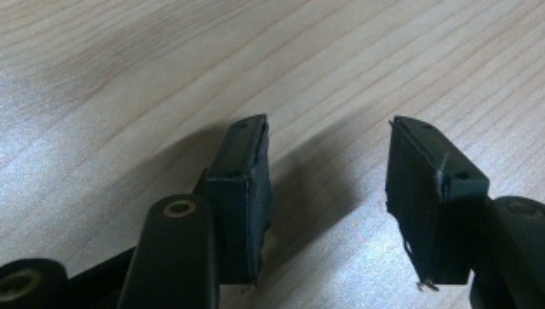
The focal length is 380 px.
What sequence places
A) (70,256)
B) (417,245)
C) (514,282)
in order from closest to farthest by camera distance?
(514,282)
(417,245)
(70,256)

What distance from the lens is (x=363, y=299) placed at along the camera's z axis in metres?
0.114

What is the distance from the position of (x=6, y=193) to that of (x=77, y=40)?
47 millimetres

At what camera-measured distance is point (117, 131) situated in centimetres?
11.1

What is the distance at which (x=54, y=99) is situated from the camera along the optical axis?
11.0cm

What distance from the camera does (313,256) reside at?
0.114 metres

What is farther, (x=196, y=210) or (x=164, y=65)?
(x=164, y=65)

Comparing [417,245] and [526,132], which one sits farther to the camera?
[526,132]

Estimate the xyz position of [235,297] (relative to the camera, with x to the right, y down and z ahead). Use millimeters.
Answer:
(-10, 40, 109)

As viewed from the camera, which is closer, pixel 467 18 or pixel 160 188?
pixel 160 188

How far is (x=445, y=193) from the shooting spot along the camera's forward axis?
0.070 meters

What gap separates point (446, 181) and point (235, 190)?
40 millimetres

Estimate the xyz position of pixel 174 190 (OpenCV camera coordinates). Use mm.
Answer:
(-28, 10, 111)

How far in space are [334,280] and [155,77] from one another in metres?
0.081

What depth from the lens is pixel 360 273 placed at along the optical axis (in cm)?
11.5

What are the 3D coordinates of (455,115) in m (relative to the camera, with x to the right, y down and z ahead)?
(0.065, -0.014, 0.129)

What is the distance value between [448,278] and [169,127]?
83 millimetres

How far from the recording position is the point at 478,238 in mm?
72

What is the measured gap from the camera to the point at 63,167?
10.8cm

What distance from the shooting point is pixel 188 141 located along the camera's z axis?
0.114m

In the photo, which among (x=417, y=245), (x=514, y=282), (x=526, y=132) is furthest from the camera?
(x=526, y=132)

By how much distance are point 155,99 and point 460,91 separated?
4.10 inches
